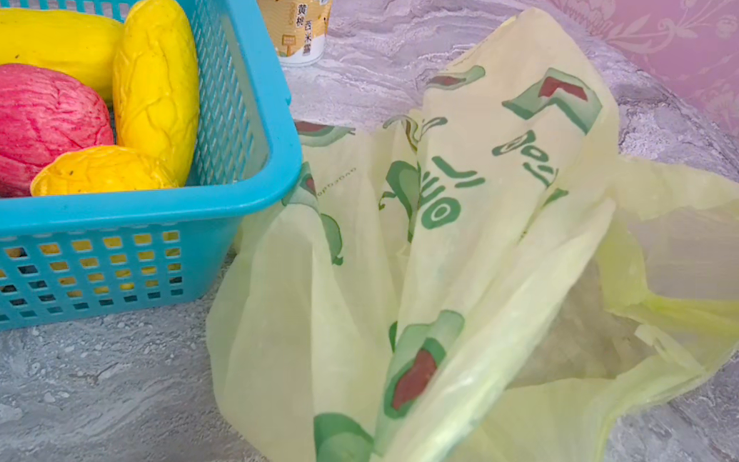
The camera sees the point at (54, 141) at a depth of 245 mm.
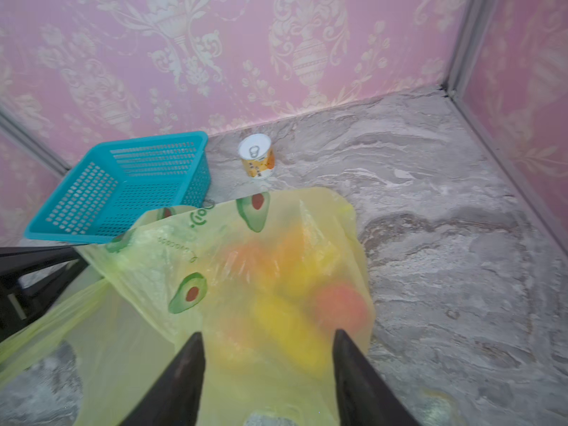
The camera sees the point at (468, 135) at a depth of 481 mm.
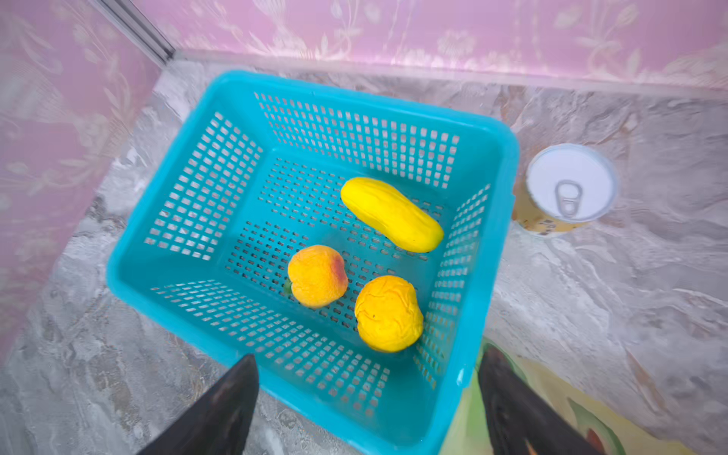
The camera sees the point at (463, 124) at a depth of 229 mm.
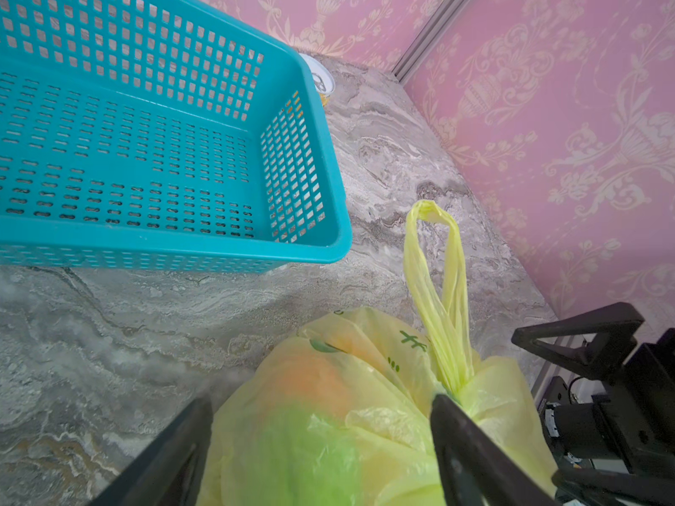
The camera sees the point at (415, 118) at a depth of 718 mm.
